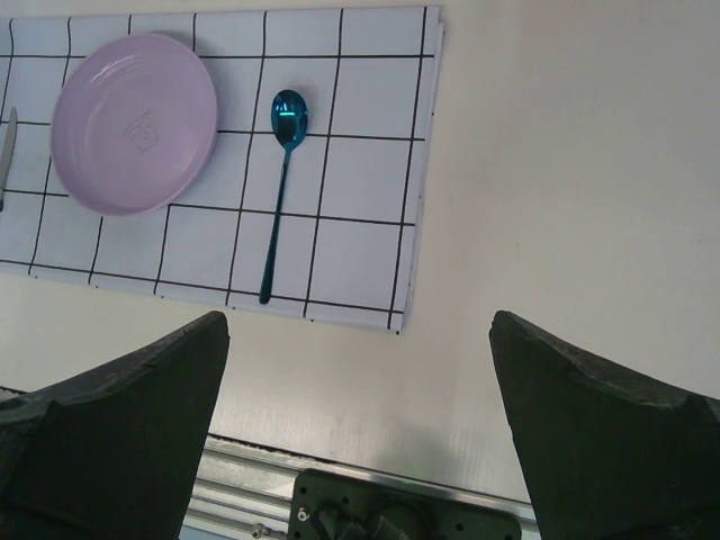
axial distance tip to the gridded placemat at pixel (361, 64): 0.35 m.
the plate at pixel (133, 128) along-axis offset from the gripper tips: 0.34 m.
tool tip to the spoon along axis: 0.29 m.
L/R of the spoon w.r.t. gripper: Left.
